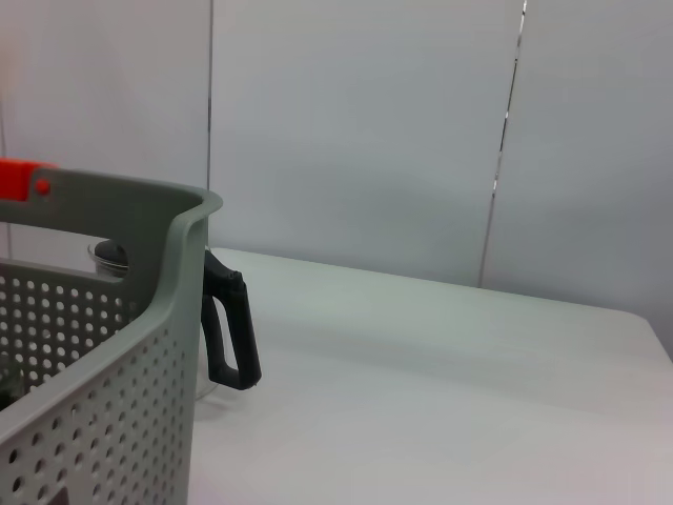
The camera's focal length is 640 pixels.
Range to point (598, 426) (centimetres)?
Answer:
53.3 cm.
Estimate, in the real 3D scene, the distance from point (558, 29) to point (163, 290). [centimetres]
Answer:
64.4 cm.
Report the depth value at point (230, 116). [centimetres]
Answer:
85.8 cm.
depth of point (558, 29)
[centimetres]
Answer:
75.1 cm.
Tell me the depth offset from point (129, 362) to point (669, 217). [centimetres]
Answer:
52.5 cm.
In this picture, how far from the camera is point (636, 446) (centimetres)?
Answer:
51.0 cm.
What distance is there between point (129, 362) and point (598, 426) (centimetres)?
Answer:
41.8 cm.
